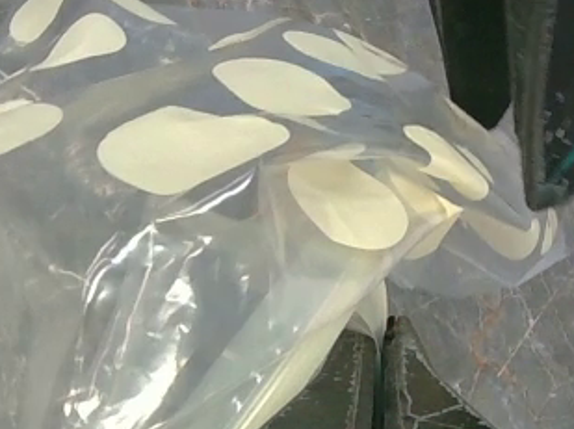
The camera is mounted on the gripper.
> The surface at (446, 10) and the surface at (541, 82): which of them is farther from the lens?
the surface at (446, 10)
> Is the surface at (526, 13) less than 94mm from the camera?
no
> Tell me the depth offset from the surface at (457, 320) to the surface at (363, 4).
about 54mm
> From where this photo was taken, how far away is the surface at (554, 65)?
about 153mm
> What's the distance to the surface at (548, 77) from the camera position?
about 155mm
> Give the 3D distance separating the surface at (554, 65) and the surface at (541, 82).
about 5mm
